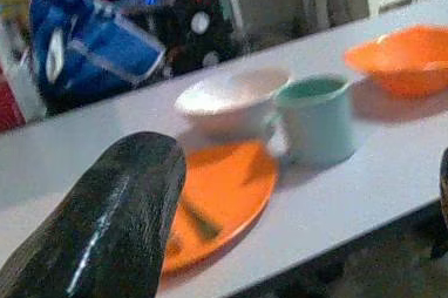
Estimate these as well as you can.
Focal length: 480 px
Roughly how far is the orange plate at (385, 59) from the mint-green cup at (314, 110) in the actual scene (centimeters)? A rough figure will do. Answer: 28
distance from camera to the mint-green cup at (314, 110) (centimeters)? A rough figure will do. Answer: 48
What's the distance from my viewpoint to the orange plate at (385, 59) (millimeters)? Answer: 721
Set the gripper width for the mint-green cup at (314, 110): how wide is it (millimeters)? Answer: 71
